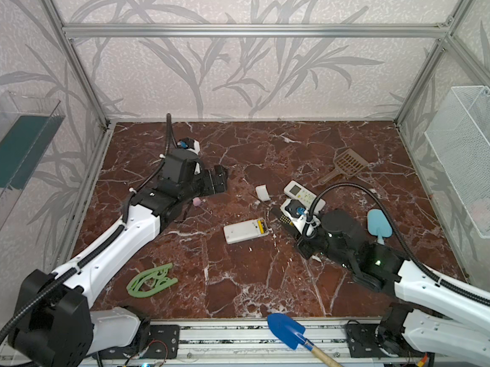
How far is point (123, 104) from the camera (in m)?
1.232
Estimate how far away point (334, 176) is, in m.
1.063
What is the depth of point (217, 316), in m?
0.803
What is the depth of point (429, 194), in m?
1.086
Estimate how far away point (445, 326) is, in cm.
58.4
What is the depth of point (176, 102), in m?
1.223
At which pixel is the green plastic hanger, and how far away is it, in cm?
(151, 281), 85.3 cm
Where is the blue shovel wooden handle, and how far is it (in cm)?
(289, 331), 76.8 cm
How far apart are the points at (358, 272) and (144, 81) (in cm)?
93.6
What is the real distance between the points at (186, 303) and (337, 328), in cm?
39.2
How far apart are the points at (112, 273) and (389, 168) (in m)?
0.967
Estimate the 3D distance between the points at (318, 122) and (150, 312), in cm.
88.8
